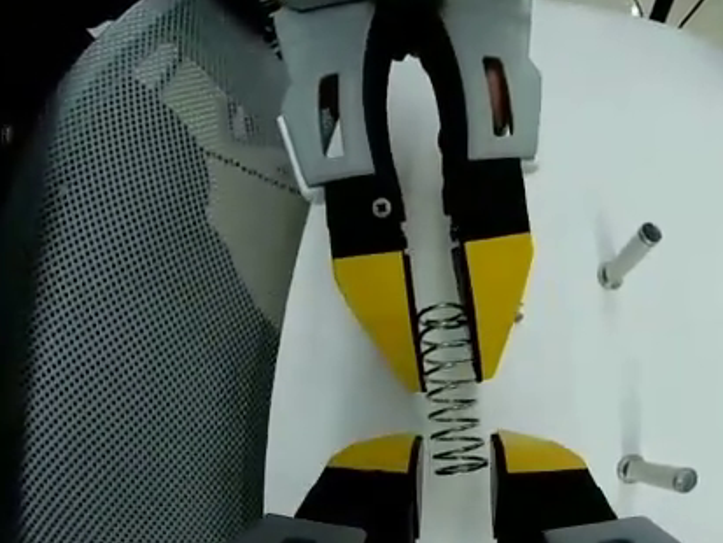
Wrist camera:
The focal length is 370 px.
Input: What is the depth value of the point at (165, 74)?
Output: Estimated at 18.2 centimetres.
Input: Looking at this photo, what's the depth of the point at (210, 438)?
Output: It's roughly 20.0 centimetres from the lens.
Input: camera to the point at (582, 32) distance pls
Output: Maybe 28.0 centimetres.
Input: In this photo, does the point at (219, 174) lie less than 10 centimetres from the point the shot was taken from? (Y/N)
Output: N.
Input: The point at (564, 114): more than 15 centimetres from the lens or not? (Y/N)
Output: Y.
